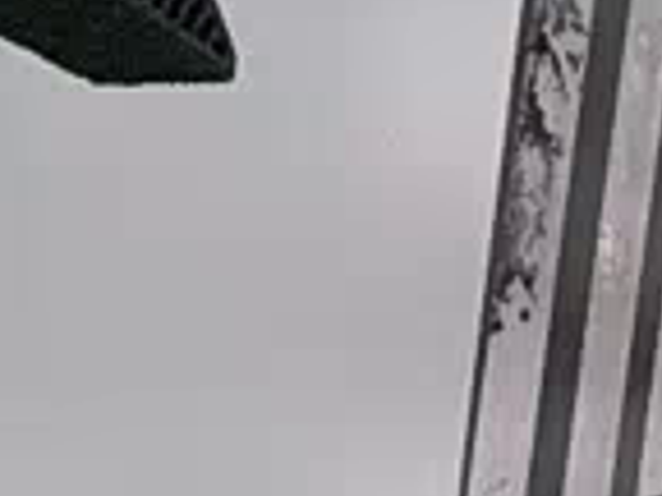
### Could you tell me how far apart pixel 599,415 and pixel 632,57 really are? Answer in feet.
4.0 feet

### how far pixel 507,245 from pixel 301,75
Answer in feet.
6.9 feet

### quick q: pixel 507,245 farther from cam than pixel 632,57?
No

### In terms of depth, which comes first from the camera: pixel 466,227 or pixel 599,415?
Pixel 466,227

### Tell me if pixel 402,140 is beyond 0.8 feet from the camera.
Yes

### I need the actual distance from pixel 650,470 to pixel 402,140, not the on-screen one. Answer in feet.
12.5 feet

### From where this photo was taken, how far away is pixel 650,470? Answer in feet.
13.1 feet

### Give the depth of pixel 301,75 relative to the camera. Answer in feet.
1.5 feet

